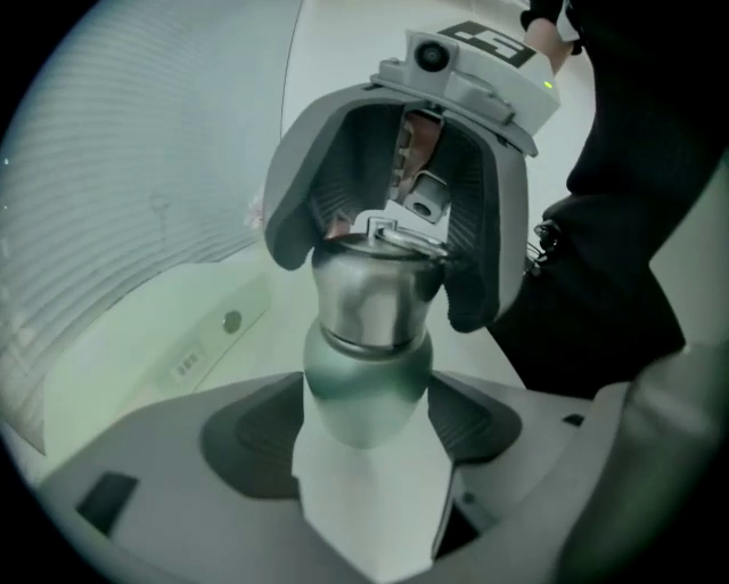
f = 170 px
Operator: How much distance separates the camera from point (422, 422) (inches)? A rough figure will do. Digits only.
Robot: 5
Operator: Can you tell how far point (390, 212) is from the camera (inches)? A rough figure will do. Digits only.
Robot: 28
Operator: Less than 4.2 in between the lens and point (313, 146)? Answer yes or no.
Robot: Yes.
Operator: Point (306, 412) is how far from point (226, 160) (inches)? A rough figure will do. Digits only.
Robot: 25
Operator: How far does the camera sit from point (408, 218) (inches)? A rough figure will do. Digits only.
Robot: 28
